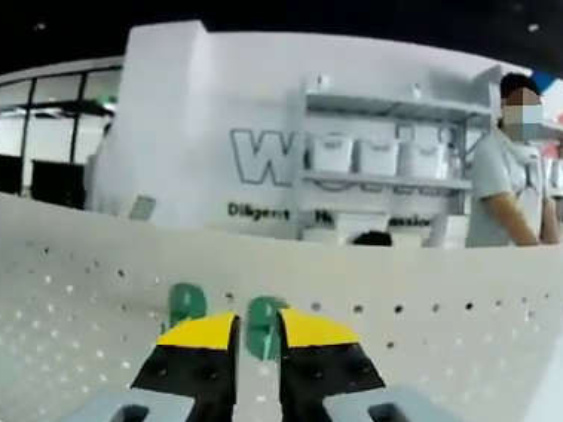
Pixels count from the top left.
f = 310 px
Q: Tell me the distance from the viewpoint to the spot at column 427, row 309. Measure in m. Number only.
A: 0.179
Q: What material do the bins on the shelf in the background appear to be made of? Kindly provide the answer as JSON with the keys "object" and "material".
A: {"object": "bins", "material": "plastic"}
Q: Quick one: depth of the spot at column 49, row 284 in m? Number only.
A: 0.202
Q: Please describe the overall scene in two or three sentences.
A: The view looks out from just behind a black and yellow gripper, over a pale surface dotted with small holes on which two green objects rest. In the background, a person in a light short-sleeved shirt stands at the right near shelves holding white bins. Large lettering and smaller printed words appear on the white wall, and there are dark-framed windows on the left.
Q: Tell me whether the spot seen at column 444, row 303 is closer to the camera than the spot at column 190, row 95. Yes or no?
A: yes
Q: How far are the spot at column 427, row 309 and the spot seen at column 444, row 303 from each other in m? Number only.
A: 0.013
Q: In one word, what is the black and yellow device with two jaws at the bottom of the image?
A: Gripper
